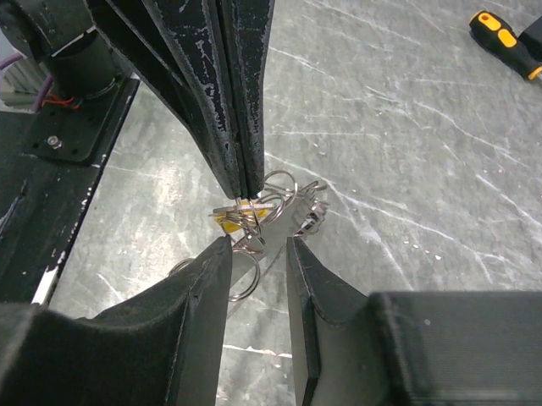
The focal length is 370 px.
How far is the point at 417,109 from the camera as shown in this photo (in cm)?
39.7

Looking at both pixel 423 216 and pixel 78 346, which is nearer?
pixel 78 346

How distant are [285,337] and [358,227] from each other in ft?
0.386

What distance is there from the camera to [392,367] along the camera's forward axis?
0.031m

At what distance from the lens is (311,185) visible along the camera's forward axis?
0.349m

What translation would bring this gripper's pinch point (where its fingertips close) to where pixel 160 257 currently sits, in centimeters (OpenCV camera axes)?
(-9.2, 3.0, 17.2)

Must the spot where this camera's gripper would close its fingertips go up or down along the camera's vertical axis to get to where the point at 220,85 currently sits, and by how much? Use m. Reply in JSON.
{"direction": "up", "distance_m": 0.049}

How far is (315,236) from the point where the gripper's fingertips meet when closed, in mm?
188

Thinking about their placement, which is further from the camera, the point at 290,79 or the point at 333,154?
the point at 290,79

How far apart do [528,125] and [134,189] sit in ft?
1.364

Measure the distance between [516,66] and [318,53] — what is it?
229 mm

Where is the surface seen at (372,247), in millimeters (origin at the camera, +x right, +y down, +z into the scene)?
(90, 40, 328)

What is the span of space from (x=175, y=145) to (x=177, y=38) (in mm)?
294

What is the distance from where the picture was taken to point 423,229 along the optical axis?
336 mm

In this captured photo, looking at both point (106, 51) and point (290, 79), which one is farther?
point (290, 79)

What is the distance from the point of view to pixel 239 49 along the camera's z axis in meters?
0.095

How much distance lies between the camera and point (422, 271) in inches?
12.56

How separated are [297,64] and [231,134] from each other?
0.346 meters

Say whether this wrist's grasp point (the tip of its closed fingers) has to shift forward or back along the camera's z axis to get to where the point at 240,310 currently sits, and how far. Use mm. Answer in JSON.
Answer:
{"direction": "forward", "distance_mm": 153}

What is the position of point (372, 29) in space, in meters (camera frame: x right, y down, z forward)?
(0.126, -0.216, 0.452)

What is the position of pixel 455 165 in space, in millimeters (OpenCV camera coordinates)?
(185, -38, 367)

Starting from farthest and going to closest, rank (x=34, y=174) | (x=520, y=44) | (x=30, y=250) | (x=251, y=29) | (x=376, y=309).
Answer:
(x=520, y=44) → (x=34, y=174) → (x=30, y=250) → (x=251, y=29) → (x=376, y=309)

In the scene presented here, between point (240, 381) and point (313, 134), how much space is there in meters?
0.240

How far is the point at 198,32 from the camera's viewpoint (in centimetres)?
8.9

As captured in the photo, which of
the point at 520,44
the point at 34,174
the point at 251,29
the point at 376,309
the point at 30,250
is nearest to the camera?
the point at 376,309

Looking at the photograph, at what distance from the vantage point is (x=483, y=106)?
401 mm

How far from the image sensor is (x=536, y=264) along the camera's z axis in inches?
12.73
